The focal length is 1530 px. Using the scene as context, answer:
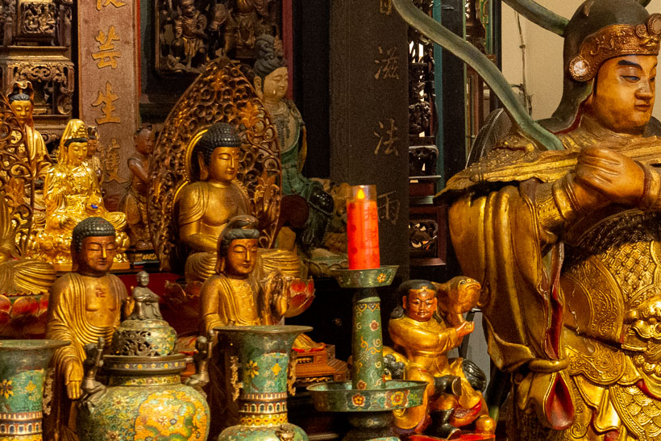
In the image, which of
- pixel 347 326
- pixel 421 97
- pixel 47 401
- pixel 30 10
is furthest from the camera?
pixel 421 97

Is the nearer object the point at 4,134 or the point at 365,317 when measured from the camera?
the point at 365,317

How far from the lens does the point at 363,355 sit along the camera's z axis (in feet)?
8.90

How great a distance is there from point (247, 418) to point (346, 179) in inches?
122

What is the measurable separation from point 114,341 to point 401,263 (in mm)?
3092

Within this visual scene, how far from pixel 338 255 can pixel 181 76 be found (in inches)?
55.6

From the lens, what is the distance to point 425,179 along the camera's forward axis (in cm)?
787

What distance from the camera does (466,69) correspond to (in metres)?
8.21

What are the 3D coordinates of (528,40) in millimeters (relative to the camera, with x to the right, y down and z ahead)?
(1168, -1062, 8994)

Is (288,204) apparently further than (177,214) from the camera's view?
Yes

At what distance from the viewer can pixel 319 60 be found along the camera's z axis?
682 cm

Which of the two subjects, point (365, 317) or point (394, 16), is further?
point (394, 16)

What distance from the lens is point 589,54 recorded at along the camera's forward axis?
364cm

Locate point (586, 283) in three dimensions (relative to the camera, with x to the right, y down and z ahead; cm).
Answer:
(60, 15, 355)

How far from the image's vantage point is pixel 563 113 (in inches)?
147

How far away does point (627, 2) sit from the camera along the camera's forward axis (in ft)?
11.9

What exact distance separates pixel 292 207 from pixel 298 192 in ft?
2.59

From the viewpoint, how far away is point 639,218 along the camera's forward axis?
11.7 feet

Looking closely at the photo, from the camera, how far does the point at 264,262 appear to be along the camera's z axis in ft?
10.4

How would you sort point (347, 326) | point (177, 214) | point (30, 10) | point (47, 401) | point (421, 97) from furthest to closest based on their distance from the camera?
point (421, 97) > point (30, 10) > point (347, 326) > point (177, 214) > point (47, 401)

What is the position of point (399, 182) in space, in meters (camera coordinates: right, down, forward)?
(0.25, -0.14, 5.59)

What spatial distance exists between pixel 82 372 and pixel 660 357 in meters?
1.50

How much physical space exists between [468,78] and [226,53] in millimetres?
1871
